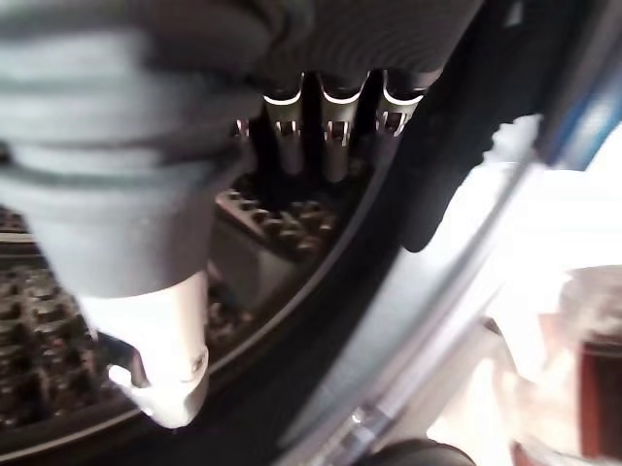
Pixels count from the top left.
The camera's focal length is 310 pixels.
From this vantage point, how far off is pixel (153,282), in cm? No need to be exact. 6 cm.
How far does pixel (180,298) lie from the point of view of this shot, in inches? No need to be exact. 3 in.
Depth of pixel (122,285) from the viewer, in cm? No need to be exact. 6 cm.
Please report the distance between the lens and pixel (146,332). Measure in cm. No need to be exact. 7 cm.
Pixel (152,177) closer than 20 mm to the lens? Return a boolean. False
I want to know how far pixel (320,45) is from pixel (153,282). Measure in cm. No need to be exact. 6 cm.
